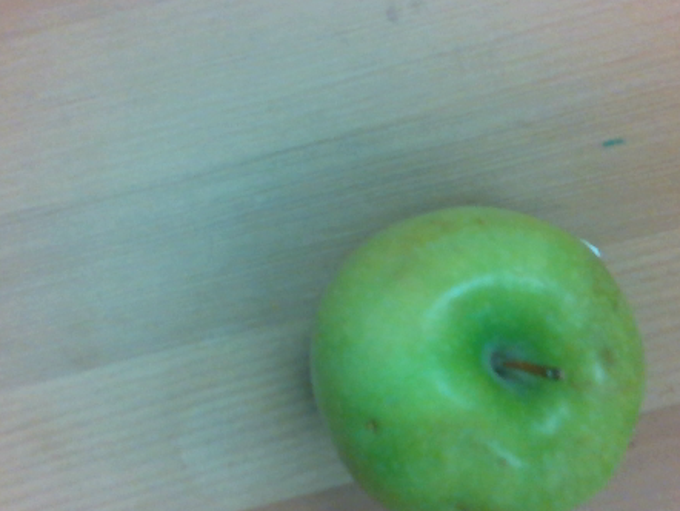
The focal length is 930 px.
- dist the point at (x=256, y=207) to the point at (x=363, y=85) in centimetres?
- Approximately 3.9 centimetres.
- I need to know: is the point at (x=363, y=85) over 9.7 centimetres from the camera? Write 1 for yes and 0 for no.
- 1
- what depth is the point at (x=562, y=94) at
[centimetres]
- 22.5 centimetres.
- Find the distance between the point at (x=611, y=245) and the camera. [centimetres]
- Looks like 22.4 centimetres.
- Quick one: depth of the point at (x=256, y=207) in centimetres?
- Around 21.9 centimetres.
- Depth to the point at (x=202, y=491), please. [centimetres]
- About 21.6 centimetres.
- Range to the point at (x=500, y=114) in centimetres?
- Close to 22.3 centimetres.
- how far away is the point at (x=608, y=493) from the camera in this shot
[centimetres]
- Somewhere near 22.1 centimetres.
